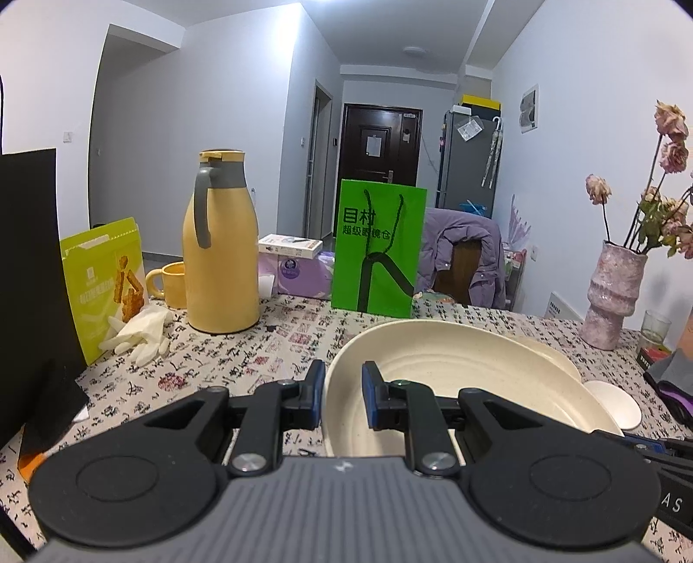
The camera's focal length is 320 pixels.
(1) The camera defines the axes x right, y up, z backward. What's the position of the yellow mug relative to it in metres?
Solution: -0.345, 0.026, -0.584
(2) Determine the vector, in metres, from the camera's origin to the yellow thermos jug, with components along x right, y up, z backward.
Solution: -0.195, 0.097, -0.476
